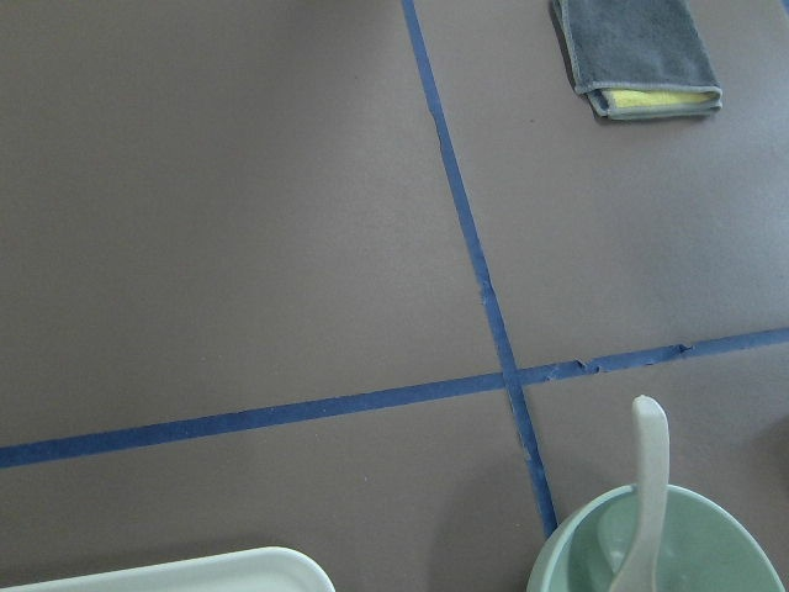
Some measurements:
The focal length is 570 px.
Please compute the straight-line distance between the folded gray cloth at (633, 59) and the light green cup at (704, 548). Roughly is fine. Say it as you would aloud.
Three hundred sixty-one millimetres

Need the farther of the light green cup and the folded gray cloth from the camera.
The folded gray cloth

